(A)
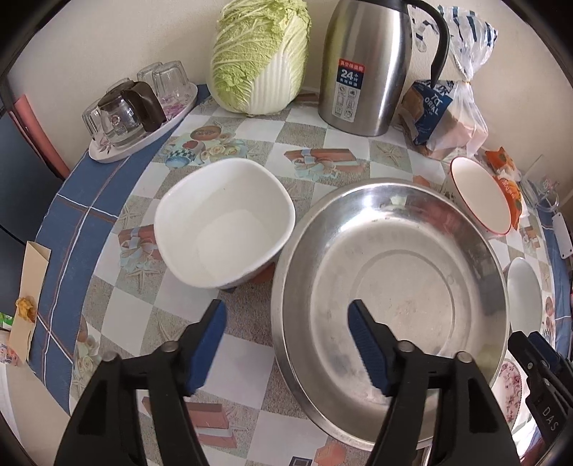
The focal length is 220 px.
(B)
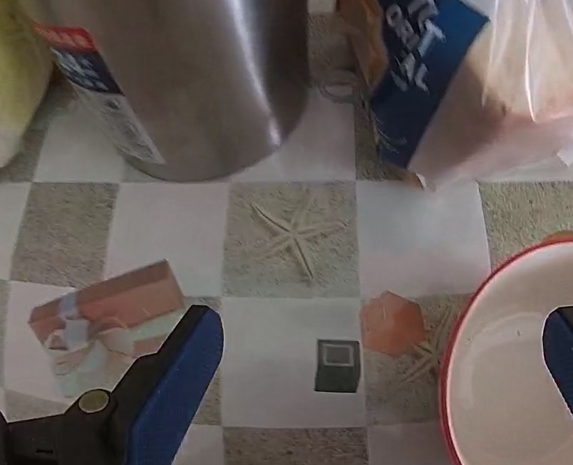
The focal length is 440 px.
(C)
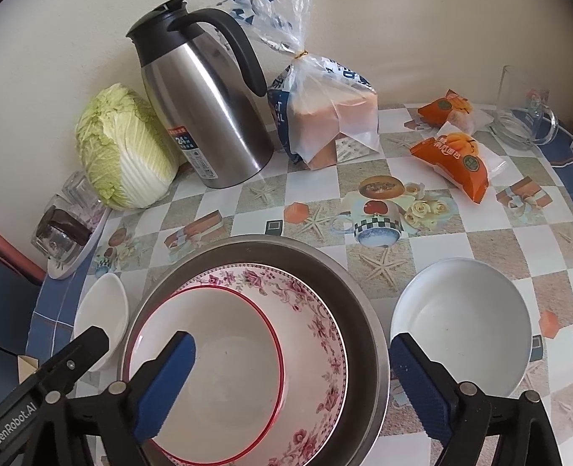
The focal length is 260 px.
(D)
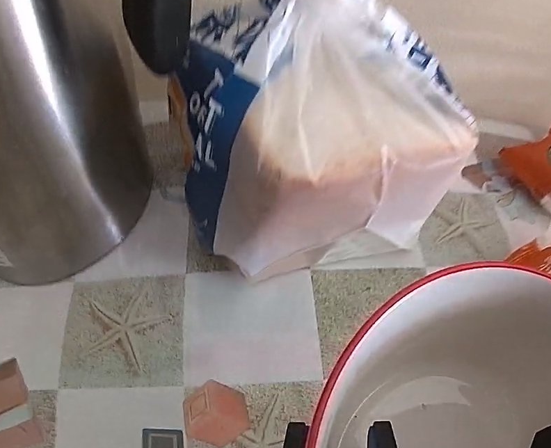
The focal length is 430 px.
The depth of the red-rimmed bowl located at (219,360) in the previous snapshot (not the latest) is 18.8 centimeters.
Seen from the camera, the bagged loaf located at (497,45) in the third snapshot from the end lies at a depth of 11.9 centimeters.
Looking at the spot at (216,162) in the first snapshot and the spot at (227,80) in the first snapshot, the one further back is the spot at (227,80) in the first snapshot.
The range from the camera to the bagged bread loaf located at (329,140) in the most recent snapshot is 14.4 centimeters.
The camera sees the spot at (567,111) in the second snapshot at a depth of 12.4 centimeters.
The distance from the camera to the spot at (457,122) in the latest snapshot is 16.6 centimeters.
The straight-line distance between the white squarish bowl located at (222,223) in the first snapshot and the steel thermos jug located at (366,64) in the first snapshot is 26.3 centimeters.
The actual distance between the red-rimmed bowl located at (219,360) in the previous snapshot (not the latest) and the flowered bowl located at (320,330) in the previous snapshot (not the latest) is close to 8.8 centimeters.
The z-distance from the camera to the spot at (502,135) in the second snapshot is 13.4 centimeters.
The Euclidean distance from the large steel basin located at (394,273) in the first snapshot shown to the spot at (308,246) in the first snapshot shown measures 8.4 centimeters.
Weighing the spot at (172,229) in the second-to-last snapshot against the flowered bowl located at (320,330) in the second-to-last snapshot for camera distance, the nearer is the flowered bowl located at (320,330) in the second-to-last snapshot.
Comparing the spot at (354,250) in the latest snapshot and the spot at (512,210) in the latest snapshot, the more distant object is the spot at (512,210) in the latest snapshot.
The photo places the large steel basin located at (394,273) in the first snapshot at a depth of 17.9 centimeters.
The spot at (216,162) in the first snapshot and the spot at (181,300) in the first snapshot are 13.6 centimeters apart.
